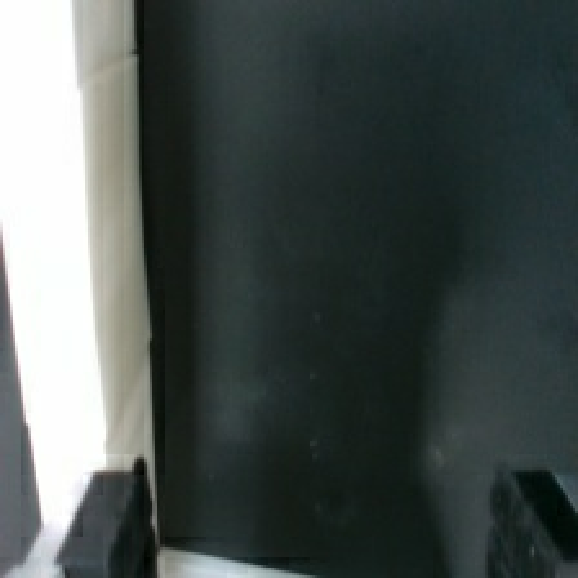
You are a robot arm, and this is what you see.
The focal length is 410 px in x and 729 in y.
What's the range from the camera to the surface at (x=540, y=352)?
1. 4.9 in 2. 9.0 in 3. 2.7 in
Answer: 1. 4.9 in
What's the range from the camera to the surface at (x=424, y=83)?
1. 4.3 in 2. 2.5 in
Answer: 1. 4.3 in
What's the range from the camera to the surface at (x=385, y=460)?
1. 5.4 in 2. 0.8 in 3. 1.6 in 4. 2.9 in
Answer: 1. 5.4 in
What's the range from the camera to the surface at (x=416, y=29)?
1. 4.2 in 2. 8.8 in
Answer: 1. 4.2 in
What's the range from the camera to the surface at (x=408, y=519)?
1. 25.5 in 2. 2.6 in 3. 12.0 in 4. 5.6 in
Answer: 4. 5.6 in
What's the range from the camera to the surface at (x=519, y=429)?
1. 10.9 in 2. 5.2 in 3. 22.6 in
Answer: 2. 5.2 in
